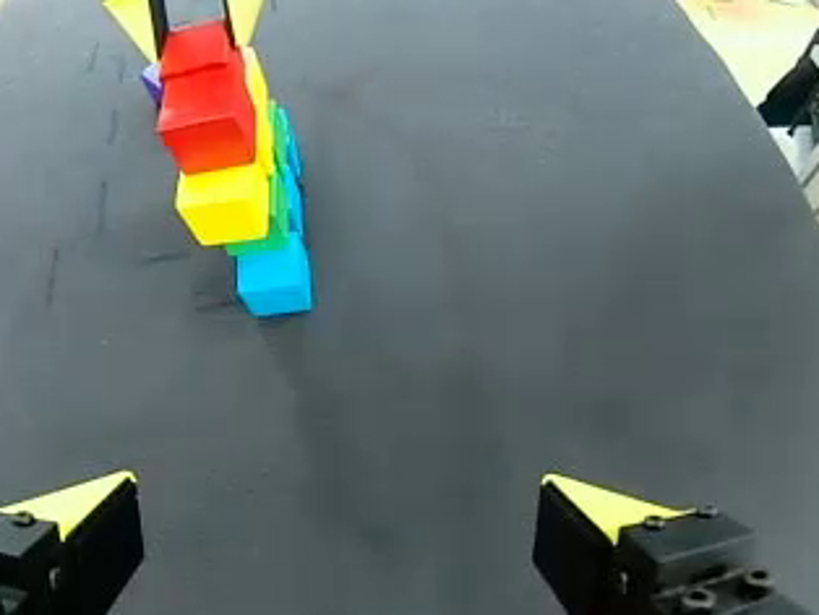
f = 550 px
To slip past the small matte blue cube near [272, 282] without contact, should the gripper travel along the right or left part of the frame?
Right

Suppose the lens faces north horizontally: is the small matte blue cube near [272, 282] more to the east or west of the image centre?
West

